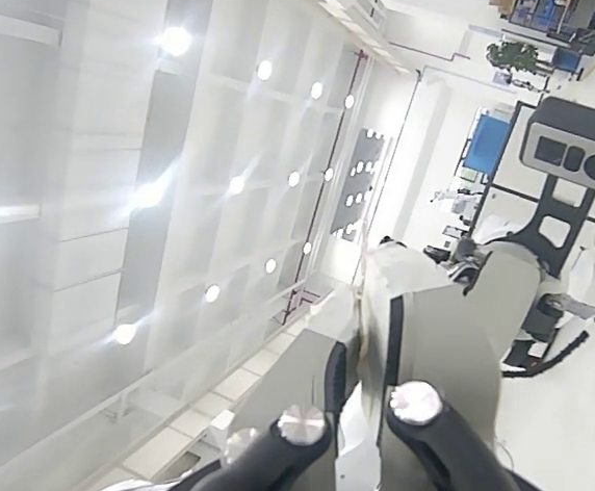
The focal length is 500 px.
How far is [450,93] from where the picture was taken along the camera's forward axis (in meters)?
7.86

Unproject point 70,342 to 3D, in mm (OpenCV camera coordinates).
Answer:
(-2369, 1015, 5400)

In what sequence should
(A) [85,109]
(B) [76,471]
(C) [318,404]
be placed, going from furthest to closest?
(B) [76,471] → (A) [85,109] → (C) [318,404]

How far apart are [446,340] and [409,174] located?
8367mm

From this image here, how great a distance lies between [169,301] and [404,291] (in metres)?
6.74

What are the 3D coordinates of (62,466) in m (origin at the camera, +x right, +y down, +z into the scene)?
(-2.815, 2.662, 6.029)

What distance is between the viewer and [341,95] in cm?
842.0

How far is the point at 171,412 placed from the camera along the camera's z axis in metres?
7.29

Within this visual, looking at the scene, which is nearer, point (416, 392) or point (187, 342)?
point (416, 392)

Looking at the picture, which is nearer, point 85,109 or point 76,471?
point 85,109

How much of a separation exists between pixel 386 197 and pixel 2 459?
6392 millimetres

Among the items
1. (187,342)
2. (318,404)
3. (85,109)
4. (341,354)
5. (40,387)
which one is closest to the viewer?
(318,404)

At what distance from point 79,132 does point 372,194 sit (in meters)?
5.18

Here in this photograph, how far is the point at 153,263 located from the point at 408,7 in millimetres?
4746

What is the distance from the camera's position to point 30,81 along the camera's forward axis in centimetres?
426.6

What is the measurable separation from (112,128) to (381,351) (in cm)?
515.7

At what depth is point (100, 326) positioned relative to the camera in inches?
228.97

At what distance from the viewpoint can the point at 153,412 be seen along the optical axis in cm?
702.5

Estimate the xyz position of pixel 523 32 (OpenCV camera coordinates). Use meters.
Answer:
(3.086, -2.879, 6.640)

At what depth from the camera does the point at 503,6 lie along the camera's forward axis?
21.222 ft

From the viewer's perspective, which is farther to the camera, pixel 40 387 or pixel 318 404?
pixel 40 387

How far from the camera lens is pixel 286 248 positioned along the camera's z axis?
8750 mm

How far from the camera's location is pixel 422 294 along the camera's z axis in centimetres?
12.2
